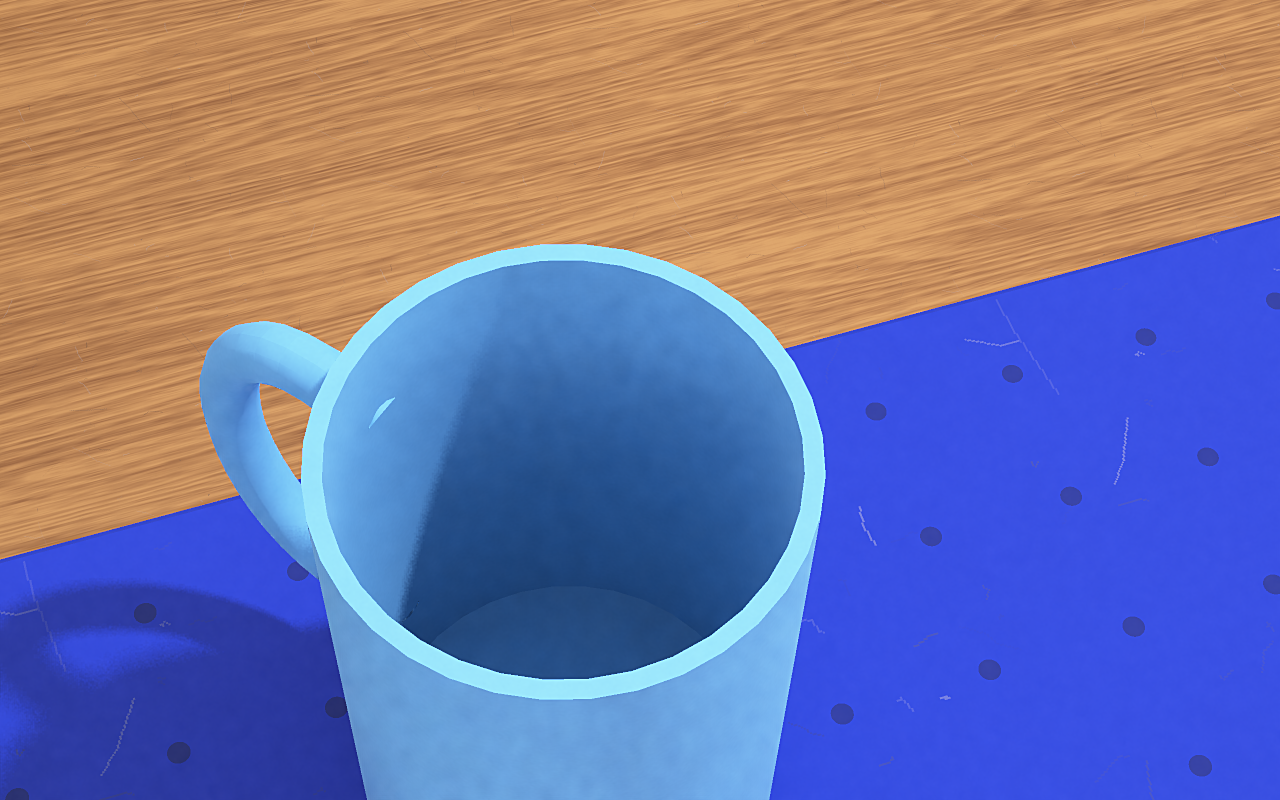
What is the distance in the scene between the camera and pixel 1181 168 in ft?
5.32

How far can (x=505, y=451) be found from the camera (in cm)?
40.0

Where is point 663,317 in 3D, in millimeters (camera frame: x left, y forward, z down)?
(-4, 362, -13)

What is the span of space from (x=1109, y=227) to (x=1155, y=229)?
0.103 feet

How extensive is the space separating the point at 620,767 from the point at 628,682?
0.087 ft

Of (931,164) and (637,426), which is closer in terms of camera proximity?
(637,426)

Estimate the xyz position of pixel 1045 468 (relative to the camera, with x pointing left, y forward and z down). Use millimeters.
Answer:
(-82, 469, 14)

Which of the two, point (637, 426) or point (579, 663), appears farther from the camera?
point (579, 663)

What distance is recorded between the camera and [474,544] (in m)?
0.42

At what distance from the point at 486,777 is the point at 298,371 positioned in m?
0.07

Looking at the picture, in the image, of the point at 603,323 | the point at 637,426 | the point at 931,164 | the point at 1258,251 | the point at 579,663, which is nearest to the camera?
the point at 603,323

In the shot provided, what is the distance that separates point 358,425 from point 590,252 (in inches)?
1.74

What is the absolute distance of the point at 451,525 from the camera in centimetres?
41.3

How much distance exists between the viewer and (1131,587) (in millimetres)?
455

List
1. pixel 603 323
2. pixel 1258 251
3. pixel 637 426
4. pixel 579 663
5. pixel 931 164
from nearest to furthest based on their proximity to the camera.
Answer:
pixel 603 323
pixel 637 426
pixel 579 663
pixel 1258 251
pixel 931 164

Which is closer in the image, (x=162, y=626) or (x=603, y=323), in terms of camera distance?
(x=603, y=323)

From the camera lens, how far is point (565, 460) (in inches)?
16.01

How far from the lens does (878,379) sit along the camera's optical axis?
0.48 meters

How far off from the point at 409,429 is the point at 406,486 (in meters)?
0.02

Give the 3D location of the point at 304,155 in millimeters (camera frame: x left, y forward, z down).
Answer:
(233, 1612, -170)

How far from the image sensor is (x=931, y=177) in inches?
63.52

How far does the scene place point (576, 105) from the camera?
5.380ft

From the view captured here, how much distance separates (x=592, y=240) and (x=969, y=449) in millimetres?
1120
